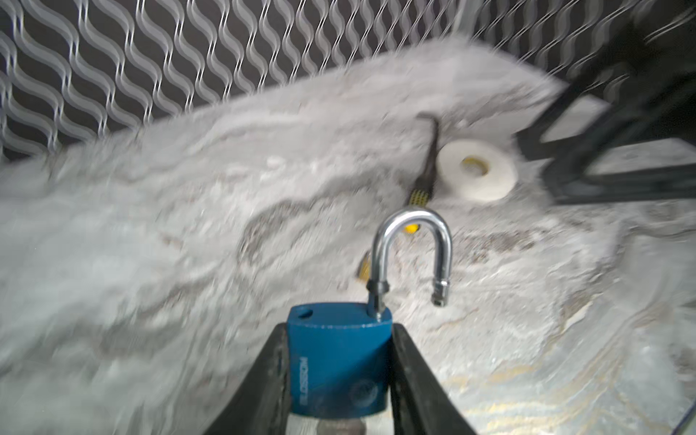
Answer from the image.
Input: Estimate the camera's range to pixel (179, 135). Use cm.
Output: 46.5 centimeters.
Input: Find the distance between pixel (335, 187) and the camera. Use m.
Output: Close to 0.383 meters.
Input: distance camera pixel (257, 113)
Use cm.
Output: Pixel (257, 113) sits about 50.4 centimeters away.
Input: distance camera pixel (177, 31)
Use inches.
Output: I'd estimate 17.9 inches.
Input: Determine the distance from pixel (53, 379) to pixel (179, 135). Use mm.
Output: Approximately 363 millimeters.
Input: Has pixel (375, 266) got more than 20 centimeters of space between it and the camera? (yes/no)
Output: no
